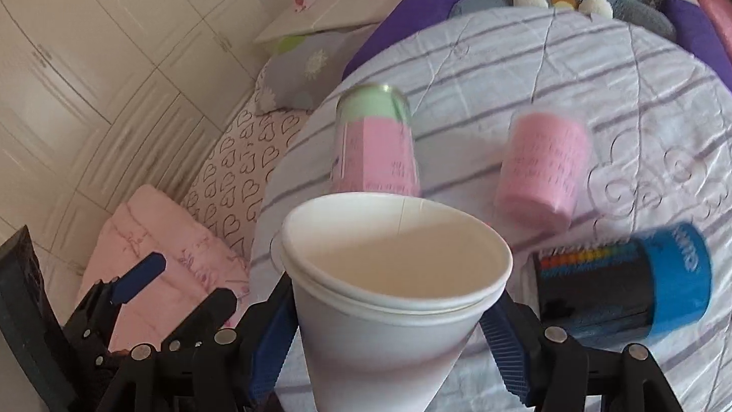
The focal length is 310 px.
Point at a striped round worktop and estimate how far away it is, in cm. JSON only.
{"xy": [646, 93], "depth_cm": 21.2}
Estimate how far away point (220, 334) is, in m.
0.073
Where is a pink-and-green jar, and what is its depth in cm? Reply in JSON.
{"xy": [376, 149], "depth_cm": 21.3}
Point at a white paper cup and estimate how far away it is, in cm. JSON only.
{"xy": [389, 305], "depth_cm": 7.3}
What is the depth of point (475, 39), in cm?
33.1
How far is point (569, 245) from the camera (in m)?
0.187
